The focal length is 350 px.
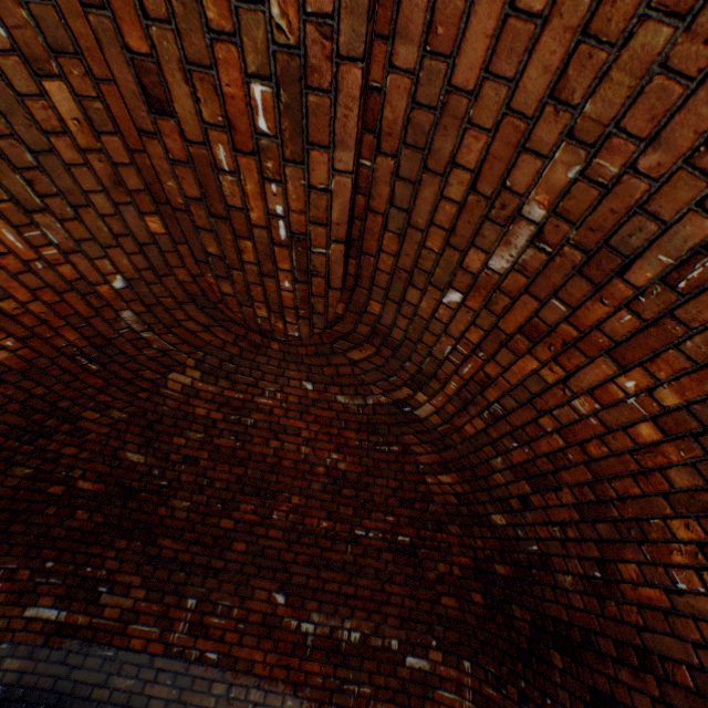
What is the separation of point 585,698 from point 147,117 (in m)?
3.53

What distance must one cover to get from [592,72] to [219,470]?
12.4ft

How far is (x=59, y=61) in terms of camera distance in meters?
1.19

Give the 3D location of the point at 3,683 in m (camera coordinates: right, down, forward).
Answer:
(-2.97, 2.79, 3.00)

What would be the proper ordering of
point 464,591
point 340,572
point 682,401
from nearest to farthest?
point 682,401 → point 464,591 → point 340,572

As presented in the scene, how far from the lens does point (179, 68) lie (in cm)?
108

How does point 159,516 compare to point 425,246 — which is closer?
point 425,246

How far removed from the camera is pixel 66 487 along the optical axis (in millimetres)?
3354

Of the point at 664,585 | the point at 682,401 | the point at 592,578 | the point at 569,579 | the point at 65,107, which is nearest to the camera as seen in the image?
the point at 682,401

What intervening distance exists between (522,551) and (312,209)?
8.57 ft

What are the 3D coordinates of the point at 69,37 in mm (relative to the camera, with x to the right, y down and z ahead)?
(-915, -1019, 1138)

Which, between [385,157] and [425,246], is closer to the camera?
[385,157]

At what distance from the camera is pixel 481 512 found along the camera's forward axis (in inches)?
113

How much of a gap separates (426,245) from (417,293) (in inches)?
12.8

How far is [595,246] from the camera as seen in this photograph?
1.13m

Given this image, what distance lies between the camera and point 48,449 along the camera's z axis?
10.0ft

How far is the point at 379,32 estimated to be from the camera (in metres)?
1.01

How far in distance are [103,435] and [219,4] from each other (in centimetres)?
352

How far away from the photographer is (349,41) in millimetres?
953

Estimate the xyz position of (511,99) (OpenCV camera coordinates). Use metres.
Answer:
(0.45, -0.72, 1.00)

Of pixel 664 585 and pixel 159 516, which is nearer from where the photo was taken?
pixel 664 585

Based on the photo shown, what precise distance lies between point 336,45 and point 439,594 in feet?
13.4

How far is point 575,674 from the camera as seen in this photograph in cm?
208
